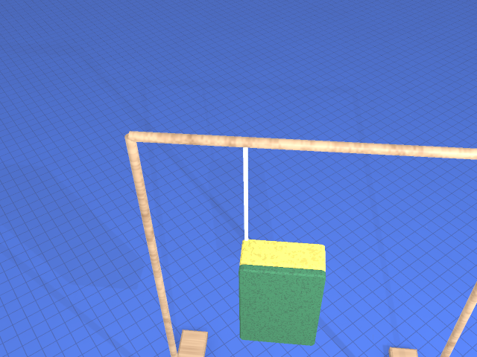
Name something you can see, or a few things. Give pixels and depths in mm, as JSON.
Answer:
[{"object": "sponge", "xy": [280, 291], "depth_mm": 360}]

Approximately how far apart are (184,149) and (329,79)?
1.121ft

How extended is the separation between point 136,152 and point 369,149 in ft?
0.458

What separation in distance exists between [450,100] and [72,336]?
0.763m

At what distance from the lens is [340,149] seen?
0.986ft

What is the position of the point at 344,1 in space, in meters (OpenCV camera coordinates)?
(0.262, -0.437, 1.287)

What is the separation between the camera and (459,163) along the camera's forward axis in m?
0.835

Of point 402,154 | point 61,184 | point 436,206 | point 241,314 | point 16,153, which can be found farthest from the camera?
point 16,153

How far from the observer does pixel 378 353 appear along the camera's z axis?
59.6 cm

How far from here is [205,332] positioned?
1.990ft

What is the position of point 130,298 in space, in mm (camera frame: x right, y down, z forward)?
(-137, 152, 657)

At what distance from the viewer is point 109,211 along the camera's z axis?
0.771 meters

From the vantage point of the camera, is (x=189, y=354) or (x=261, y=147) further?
(x=189, y=354)

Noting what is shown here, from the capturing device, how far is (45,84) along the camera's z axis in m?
1.032

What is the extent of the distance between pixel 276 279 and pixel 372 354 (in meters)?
0.307

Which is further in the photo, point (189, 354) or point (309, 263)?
point (189, 354)

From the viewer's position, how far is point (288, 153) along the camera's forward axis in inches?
33.92

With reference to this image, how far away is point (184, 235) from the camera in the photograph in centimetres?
73.4
